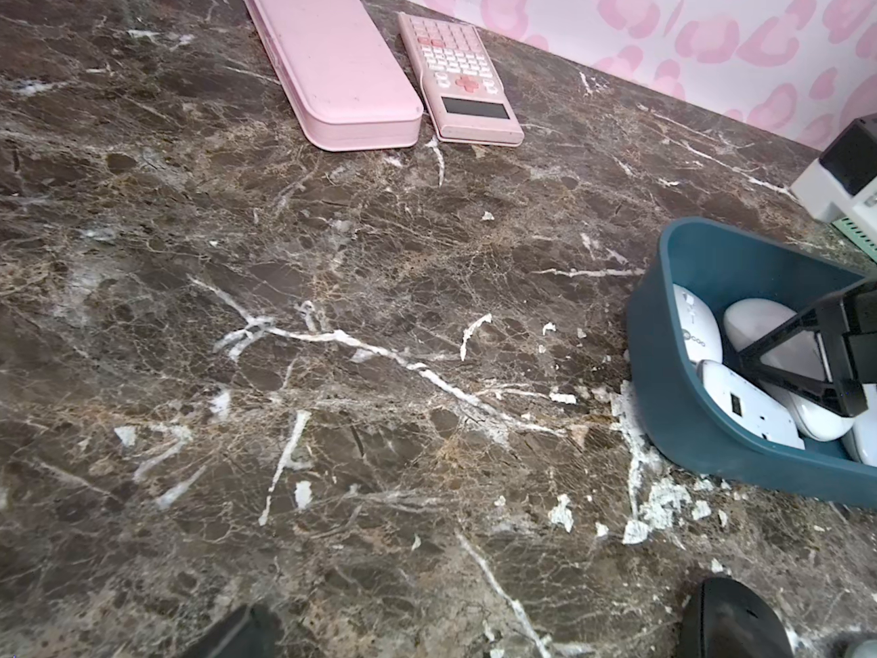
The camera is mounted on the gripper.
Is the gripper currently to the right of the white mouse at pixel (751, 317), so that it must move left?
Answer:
nope
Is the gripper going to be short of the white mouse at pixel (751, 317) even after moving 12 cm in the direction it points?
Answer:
yep
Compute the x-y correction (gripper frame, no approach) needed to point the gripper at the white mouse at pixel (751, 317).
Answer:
right by 19.6 cm, down by 3.0 cm
